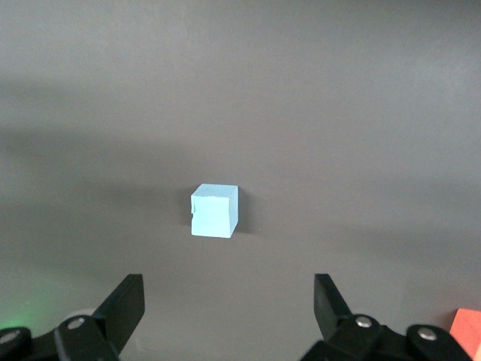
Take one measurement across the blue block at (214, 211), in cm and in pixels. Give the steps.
Physical span ≈ 8.1 cm
Edges: (214, 184), (214, 237)
Span in the image = 237 − 184 = 53 px
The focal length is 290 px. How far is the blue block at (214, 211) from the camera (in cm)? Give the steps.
Depth = focal length × physical span / span in the image = 290 × 8.1 / 53 = 44.3 cm
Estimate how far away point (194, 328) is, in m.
0.55
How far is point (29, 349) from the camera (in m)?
0.10
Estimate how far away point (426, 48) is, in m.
0.36
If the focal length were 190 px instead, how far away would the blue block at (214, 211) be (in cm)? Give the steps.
Depth = focal length × physical span / span in the image = 190 × 8.1 / 53 = 29.0 cm
